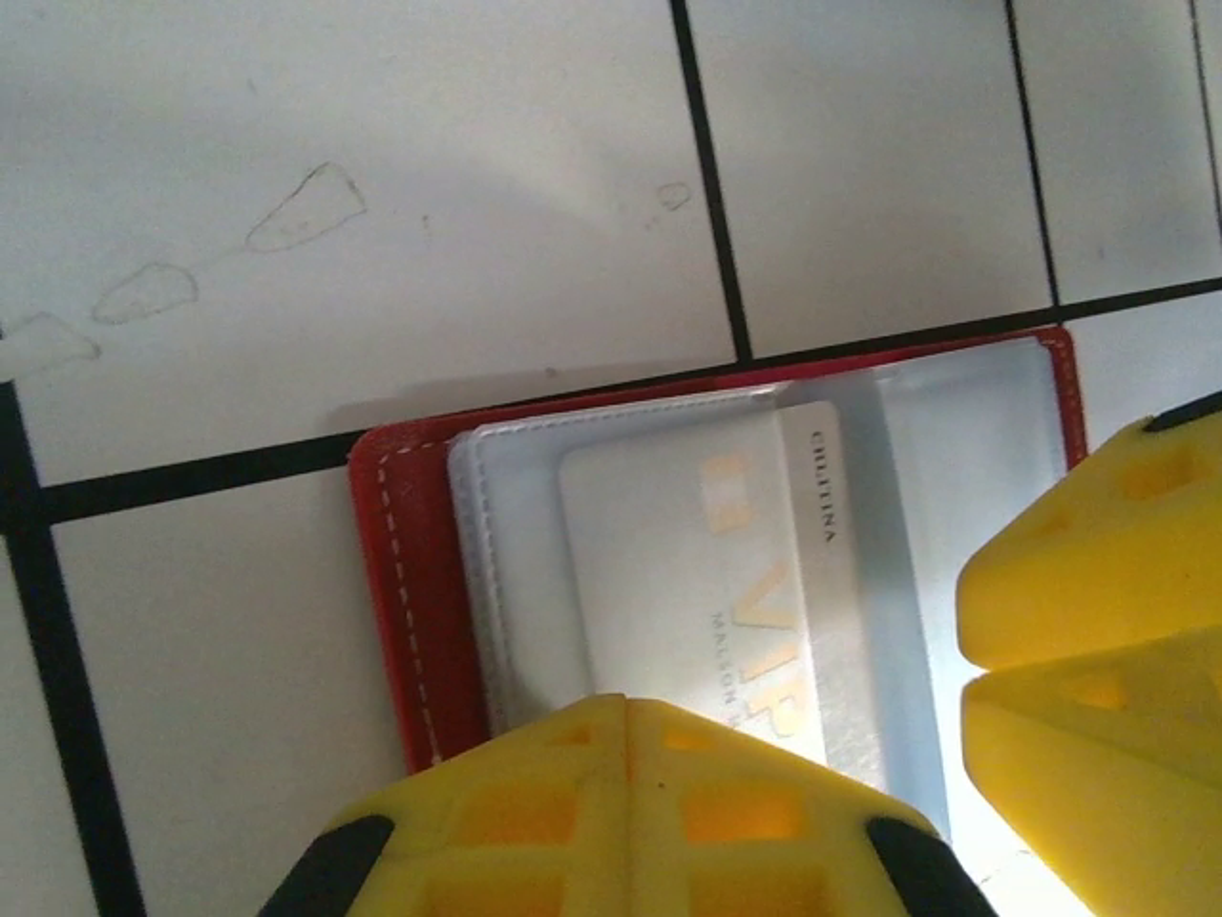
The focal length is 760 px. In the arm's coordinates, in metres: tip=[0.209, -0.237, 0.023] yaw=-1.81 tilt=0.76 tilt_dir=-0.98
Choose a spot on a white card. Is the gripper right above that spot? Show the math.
White card: pixel (707, 574)
Where the gripper would land: (560, 712)
Gap right in the picture ≈ 0.017 m
Gap up in the picture ≈ 0.020 m
Picture right, in the arm's axes = (cos(yaw), sin(yaw)) = (cos(-1.81), sin(-1.81)) = (-0.237, -0.972)
Picture up, in the arm's axes = (-sin(yaw), cos(yaw)) = (0.972, -0.237)
Move = gap right × picture right + gap up × picture up = 0.017 × (-0.237, -0.972) + 0.020 × (0.972, -0.237) = (0.015, -0.021) m
Target = tip + move = (0.209, -0.237) + (0.015, -0.021) = (0.224, -0.258) m
Distance to move = √(0.015² + (-0.021)²) = 0.026 m
Lined up (within 0.02 m)? 0.026 ≥ 0.02, so no
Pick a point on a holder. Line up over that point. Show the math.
Holder: pixel (392, 593)
Where the gripper would land: (560, 712)
Gap right in the picture ≈ -0.025 m
Gap up in the picture ≈ 0.018 m
Picture right, in the arm's axes = (cos(yaw), sin(yaw)) = (cos(-1.81), sin(-1.81)) = (-0.237, -0.972)
Picture up, in the arm's axes = (-sin(yaw), cos(yaw)) = (0.972, -0.237)
Move = gap right × picture right + gap up × picture up = -0.025 × (-0.237, -0.972) + 0.018 × (0.972, -0.237) = (0.023, 0.020) m
Target = tip + move = (0.209, -0.237) + (0.023, 0.020) = (0.232, -0.217) m
Distance to move = √(0.023² + 0.020²) = 0.030 m
Lined up to begin with (within 0.02 m)? 0.030 ≥ 0.02, so no
